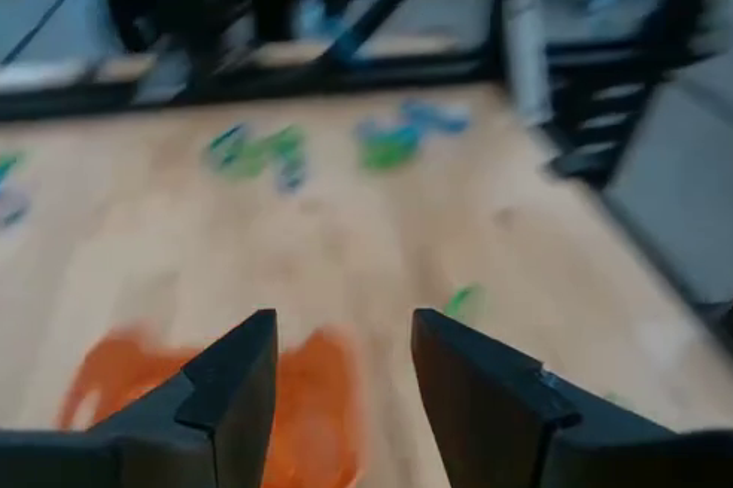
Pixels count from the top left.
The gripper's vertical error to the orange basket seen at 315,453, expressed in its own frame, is 14.6 cm down.
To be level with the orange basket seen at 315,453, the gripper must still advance 12.4 cm.
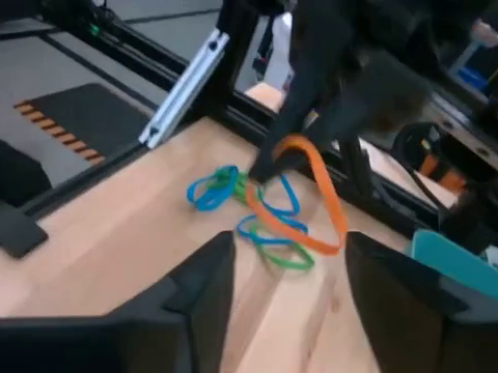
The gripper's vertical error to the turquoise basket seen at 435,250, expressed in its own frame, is 12.1 cm down.
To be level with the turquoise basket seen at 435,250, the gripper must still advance 19.9 cm.
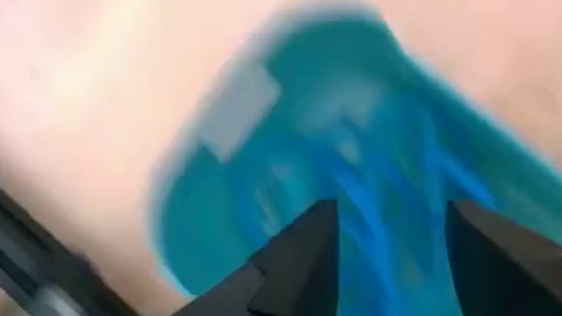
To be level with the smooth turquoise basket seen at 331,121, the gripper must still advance 7.9 cm.
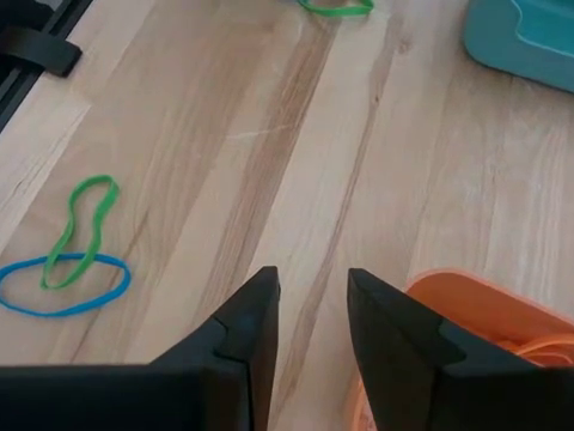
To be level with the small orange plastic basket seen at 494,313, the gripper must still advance 6.9 cm.
